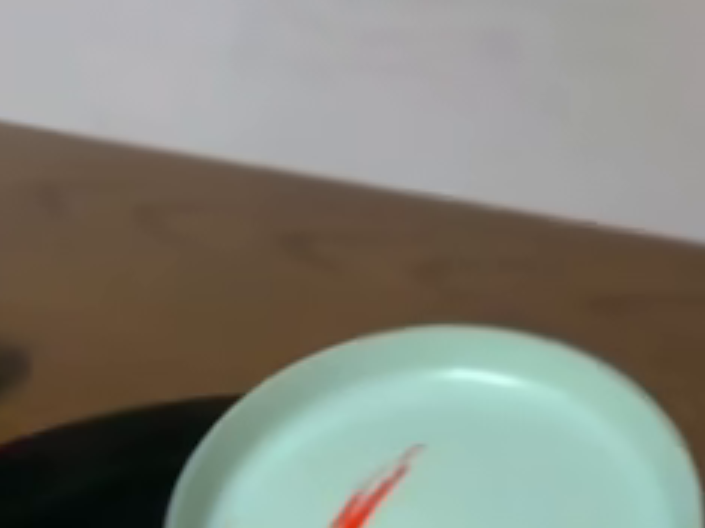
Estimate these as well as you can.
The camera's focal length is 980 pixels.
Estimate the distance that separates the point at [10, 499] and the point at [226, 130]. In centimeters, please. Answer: approx 37.5 cm
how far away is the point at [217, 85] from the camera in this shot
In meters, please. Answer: Approximately 0.696 m.
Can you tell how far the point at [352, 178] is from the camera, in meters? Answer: I'd say 0.680 m.
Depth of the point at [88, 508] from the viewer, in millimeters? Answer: Close to 384 mm.
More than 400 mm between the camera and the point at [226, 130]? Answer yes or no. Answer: Yes
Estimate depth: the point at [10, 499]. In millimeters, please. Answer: Estimated at 384 mm.
